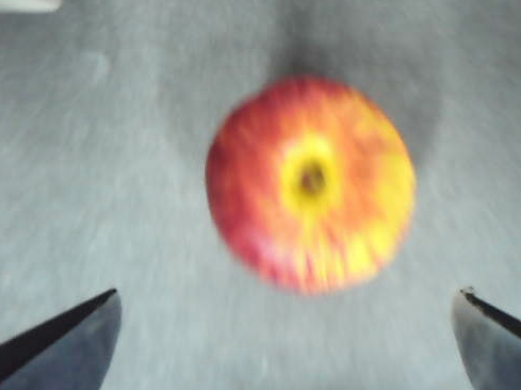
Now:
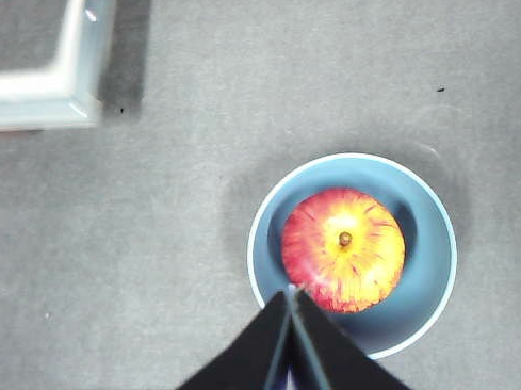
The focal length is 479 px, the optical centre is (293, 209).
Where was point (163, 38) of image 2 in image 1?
[26, 174]
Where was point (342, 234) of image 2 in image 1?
moved
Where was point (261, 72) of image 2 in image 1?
[196, 260]
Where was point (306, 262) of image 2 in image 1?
moved
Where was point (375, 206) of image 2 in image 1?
moved
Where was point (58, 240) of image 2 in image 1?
out of view
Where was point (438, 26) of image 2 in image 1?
[498, 219]
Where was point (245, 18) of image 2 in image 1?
[166, 155]
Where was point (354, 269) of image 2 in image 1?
moved
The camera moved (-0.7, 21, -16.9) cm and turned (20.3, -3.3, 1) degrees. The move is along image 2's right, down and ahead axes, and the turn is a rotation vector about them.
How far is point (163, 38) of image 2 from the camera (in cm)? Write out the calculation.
In image 1: (26, 174)
Lens distortion: small
Corrected for the turn = (26, 174) rotated by (-20.3, 3.3, -1) degrees = (53, 351)
Disparity in y = 351 − 38 = 313 px
Pixels from centre = 351 − 209 = 142 px
Depth = (focal length × move down − pixels from centre × move ahead) ÷ disparity = (479 × 21 − 142 × (-16.9)) ÷ 313 = (10059 − (-2399.8)) ÷ 313 = 12458.8 ÷ 313 = 39.8 cm
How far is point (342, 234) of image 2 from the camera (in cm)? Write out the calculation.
In image 1: it moved, so can't triangulate
Estimated depth ≈ 27.3 cm
